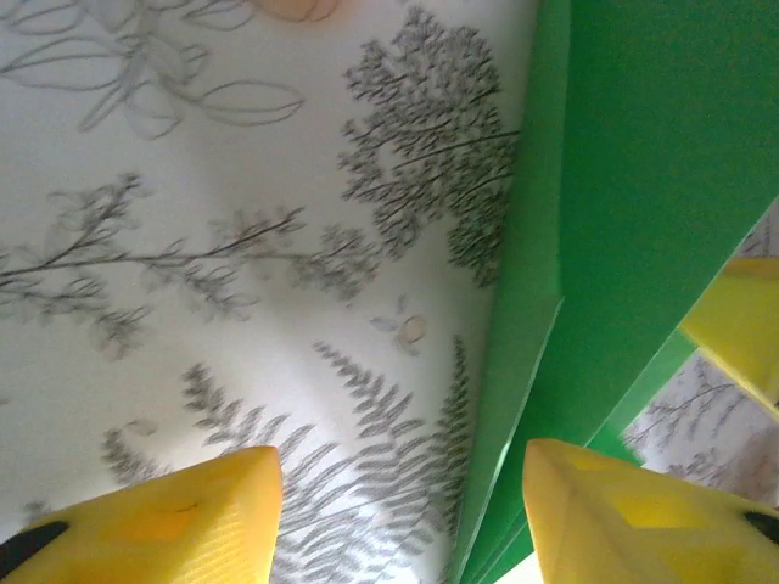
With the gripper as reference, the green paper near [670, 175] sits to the right.
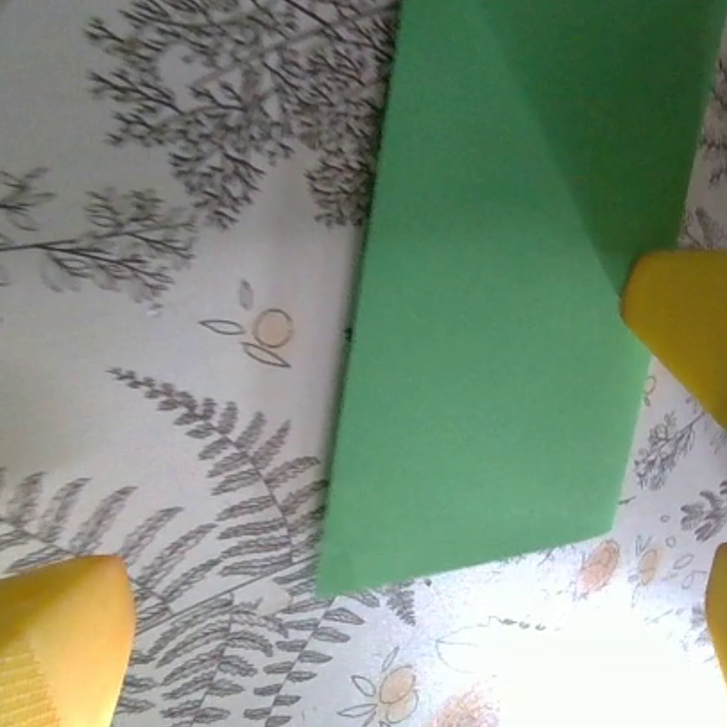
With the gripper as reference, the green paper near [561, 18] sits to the right.
